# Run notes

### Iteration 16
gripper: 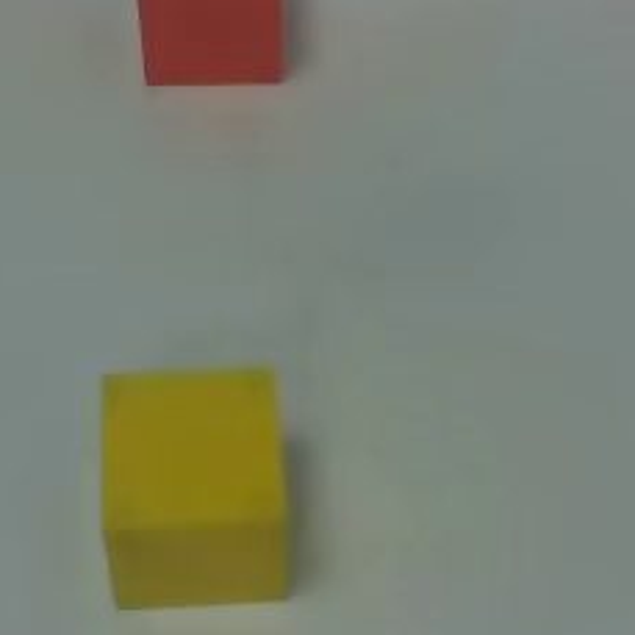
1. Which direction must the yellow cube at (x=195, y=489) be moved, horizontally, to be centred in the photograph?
Right

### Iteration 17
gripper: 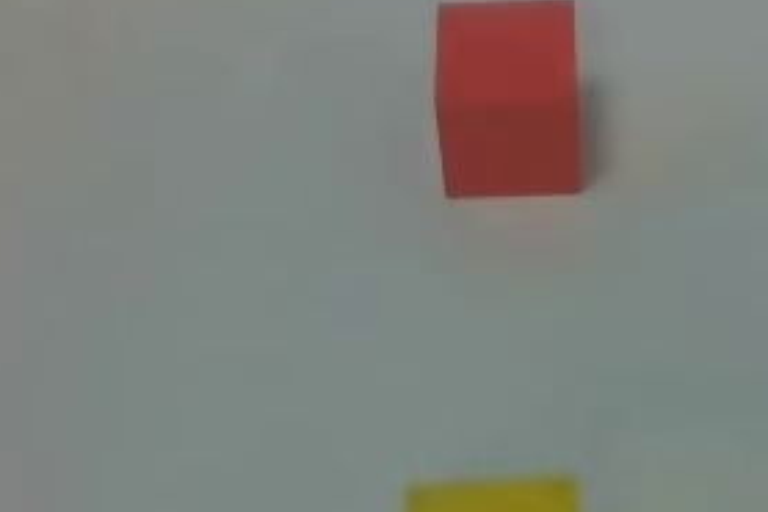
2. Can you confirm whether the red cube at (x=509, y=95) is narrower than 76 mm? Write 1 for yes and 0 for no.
1
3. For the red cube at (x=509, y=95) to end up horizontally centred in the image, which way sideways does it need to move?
Left
